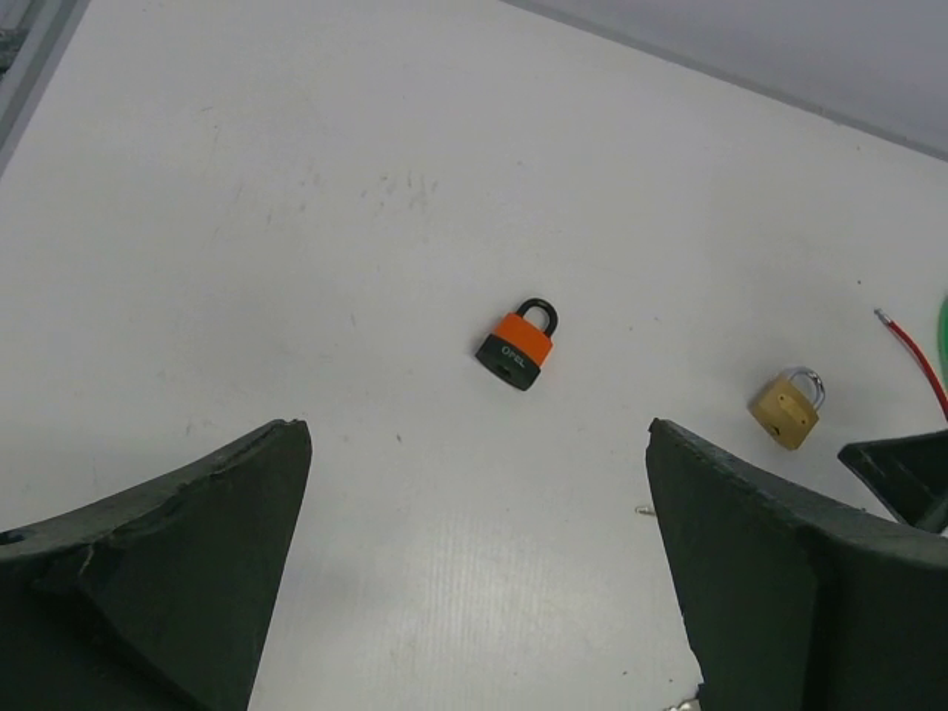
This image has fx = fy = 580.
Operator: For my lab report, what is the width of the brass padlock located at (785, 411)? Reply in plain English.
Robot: The span of the brass padlock located at (785, 411) from edge to edge is 49 millimeters.
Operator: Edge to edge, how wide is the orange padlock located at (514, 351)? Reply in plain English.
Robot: The orange padlock located at (514, 351) is approximately 40 millimeters in width.
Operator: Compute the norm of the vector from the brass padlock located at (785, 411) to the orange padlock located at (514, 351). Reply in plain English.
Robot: As the crow flies, the brass padlock located at (785, 411) to the orange padlock located at (514, 351) is 234 millimeters.
